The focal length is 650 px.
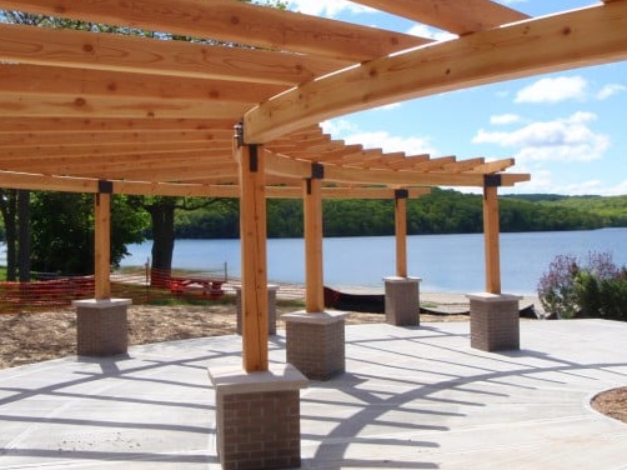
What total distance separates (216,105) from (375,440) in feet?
10.7

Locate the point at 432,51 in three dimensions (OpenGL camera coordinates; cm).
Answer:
(69, 106, -382)

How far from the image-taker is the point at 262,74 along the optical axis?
4.50 meters

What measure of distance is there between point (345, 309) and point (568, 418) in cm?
1184

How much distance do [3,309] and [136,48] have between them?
1372cm

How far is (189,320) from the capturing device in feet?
47.7

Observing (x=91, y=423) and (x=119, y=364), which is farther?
(x=119, y=364)

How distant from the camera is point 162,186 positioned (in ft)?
39.2

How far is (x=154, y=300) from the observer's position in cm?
1896

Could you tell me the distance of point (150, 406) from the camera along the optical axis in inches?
282

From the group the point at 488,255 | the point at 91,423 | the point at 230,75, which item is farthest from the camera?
the point at 488,255

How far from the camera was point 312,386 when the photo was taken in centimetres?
819

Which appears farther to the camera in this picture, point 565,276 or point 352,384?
point 565,276

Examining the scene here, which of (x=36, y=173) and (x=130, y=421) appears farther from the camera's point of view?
(x=36, y=173)

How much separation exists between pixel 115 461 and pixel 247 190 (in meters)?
2.52

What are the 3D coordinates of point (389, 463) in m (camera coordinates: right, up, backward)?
(0.60, -1.82, -5.34)

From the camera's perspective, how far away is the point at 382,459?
5.43 m

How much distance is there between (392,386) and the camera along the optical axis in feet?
26.6

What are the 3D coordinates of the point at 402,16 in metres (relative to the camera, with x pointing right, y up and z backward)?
(0.44, 1.09, -3.26)

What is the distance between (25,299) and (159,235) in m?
7.40

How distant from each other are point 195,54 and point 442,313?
14.9 metres

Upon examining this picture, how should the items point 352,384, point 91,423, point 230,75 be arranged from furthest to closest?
point 352,384 → point 91,423 → point 230,75

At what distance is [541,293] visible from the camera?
59.7ft
